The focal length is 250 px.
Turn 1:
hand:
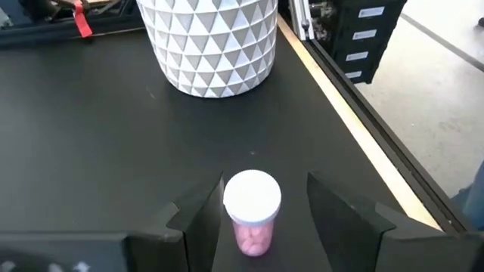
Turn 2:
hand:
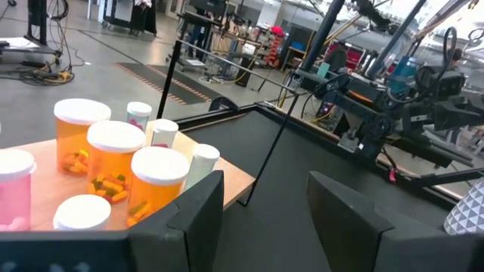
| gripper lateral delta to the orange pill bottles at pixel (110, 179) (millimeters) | left 131 |
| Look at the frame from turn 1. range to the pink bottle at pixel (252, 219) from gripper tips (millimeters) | 18 |
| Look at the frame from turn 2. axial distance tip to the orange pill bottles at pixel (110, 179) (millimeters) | 97 |
